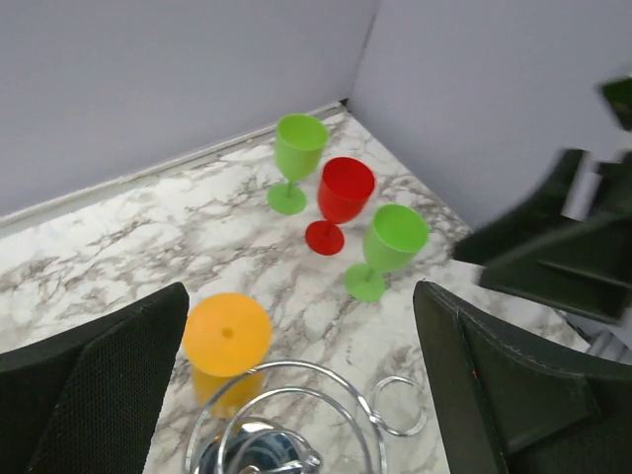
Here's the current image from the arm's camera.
How far do you reckon point [44, 309] is from point [545, 227]?
A) 610 millimeters
B) 1314 millimeters
Answer: A)
How far do you reckon point [370, 210] is from point [496, 134]?
A) 393 millimeters
B) 272 millimeters
Answer: B)
How far do you reckon point [522, 172] is from point [230, 49]?
A) 561 millimeters
B) 298 millimeters
Answer: A)
In this image, is point [545, 227] over 620 millimeters away from the camera?
A) Yes
B) No
Answer: B)
Along the viewing direction, how far away is point [370, 210]?
A) 1231 millimeters
B) 767 millimeters
Answer: B)
Is the distance from the camera to point [553, 429] smaller than the distance from the camera to point [230, 49]?
A) No
B) Yes
Answer: B)
How much larger is the depth of point [522, 172] than that of point [44, 309]?
A) 112 millimeters
B) 179 millimeters
C) 287 millimeters
D) 458 millimeters
Answer: B)
